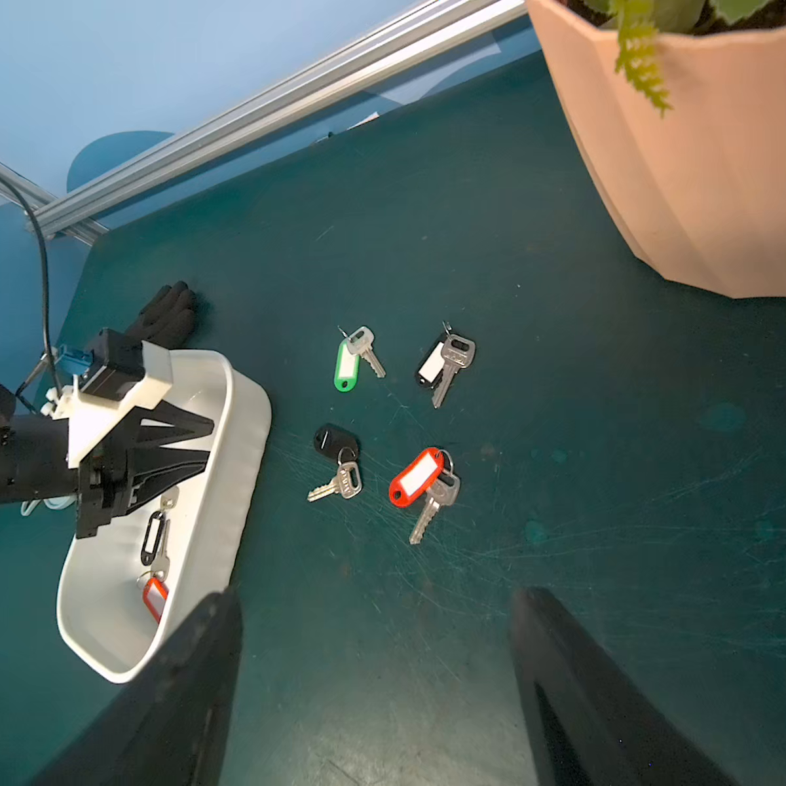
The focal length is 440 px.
In gripper-forward terms, how far away is the red-tagged key at (424, 470) from the tips?
[A] 0.194 meters [B] 0.757 meters [C] 0.306 meters [D] 0.481 meters

A

How far is the red-tagged key at (424, 470) laterally from where the fingertips are?
[A] 0.037 meters to the right [B] 0.037 meters to the left

A

Which way should I jog the tool to line it up with the bare key at (459, 348), left or right?
[A] right [B] left

A

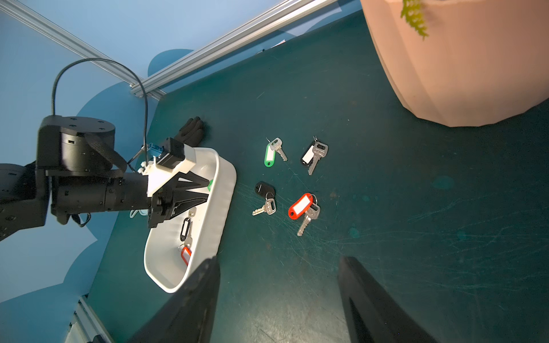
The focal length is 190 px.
In gripper-forward terms, how far away is the red-tagged key at (298, 209) from the tips?
[A] 0.094 meters [B] 0.187 meters [C] 0.133 meters [D] 0.067 meters

B

How far is the black-tagged key at (264, 188) laterally from where the fingertips are?
[A] 0.026 meters to the left [B] 0.026 meters to the right

A

Which way should I jog the tool to line it up with the green-tagged key at (269, 153), left or right?
[A] left [B] right

A

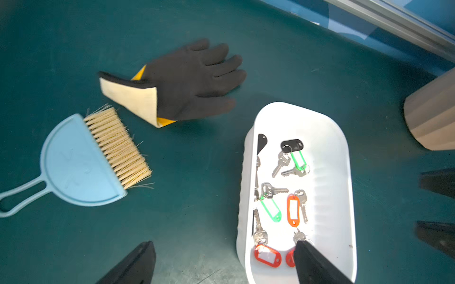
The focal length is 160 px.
In gripper-forward terms, how far away is the white storage box at (285, 121) from the tips?
[A] 0.103 meters [B] 0.186 meters

B

How far is the white storage box at (285, 121) laterally from where the fingertips are?
[A] 0.097 meters to the right [B] 0.097 meters to the left

A

Which way should I jog the tool to line it up with the black glove at (192, 77), left or right?
[A] left [B] right

A

